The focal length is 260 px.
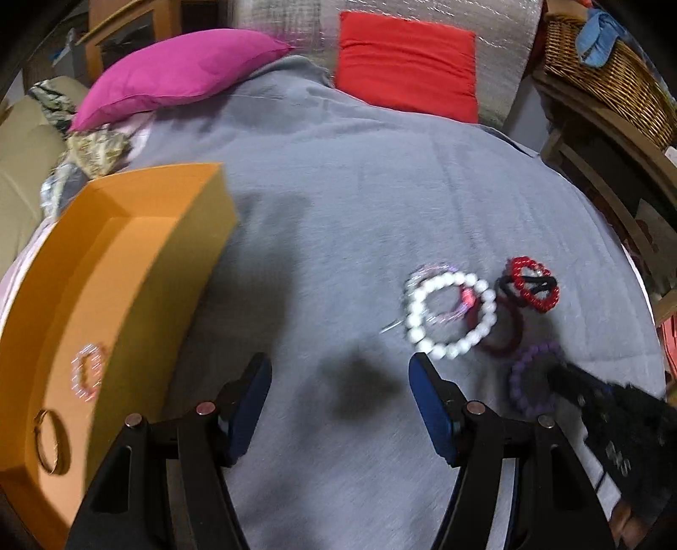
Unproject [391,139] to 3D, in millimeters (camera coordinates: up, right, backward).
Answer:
(221, 78, -329)

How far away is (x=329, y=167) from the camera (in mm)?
272

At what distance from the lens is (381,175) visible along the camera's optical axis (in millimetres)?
266

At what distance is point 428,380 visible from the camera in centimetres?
9.0

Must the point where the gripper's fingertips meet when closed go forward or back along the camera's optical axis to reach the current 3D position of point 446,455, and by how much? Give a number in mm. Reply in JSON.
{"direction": "back", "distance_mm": 65}

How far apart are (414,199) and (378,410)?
0.657 ft

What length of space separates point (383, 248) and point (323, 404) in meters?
0.125

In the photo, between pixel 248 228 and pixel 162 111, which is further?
pixel 162 111

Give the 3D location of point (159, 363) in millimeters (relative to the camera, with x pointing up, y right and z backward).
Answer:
(-44, -108, -126)

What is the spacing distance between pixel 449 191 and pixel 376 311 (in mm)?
183

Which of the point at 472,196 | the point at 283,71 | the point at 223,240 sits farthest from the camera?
the point at 283,71

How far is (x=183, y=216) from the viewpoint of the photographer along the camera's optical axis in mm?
133

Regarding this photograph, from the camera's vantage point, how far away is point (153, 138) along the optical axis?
1.068 ft

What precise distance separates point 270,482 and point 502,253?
0.849 feet

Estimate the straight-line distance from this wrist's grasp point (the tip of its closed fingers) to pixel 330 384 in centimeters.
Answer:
2.7

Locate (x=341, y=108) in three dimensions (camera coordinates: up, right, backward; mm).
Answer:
(320, 6, -377)

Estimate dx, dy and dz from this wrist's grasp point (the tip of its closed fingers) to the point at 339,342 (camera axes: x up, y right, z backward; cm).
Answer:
(0.2, 0.1, -3.1)

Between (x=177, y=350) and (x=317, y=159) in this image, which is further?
(x=317, y=159)

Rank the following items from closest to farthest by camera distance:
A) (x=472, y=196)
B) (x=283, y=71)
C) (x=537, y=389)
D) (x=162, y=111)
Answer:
(x=537, y=389)
(x=472, y=196)
(x=162, y=111)
(x=283, y=71)

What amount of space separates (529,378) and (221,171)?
10.67 inches

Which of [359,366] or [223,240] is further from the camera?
[223,240]

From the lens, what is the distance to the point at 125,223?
0.212 meters

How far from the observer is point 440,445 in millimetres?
70

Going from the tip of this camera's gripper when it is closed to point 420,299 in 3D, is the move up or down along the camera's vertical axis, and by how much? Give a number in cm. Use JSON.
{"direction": "up", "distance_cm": 2.9}

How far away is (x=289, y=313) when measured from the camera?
0.563 ft

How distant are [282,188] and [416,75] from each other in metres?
0.572

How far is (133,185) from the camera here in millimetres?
180
